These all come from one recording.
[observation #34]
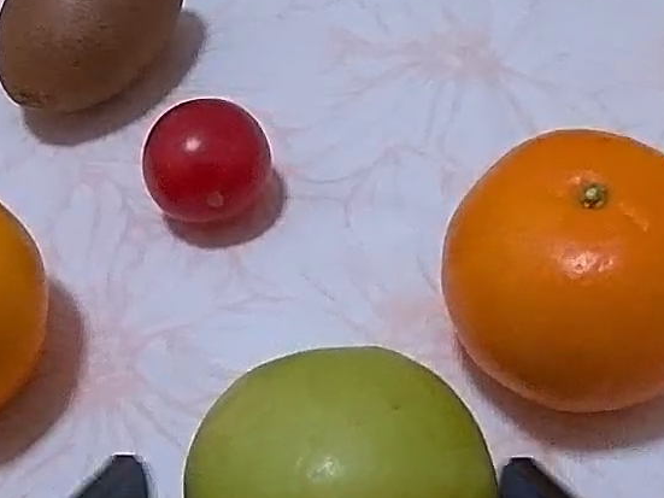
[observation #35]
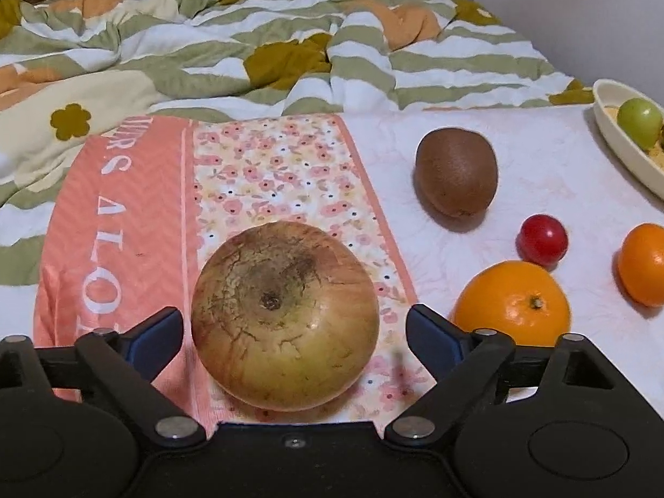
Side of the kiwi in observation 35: right.
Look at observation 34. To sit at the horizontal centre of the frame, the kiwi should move right.
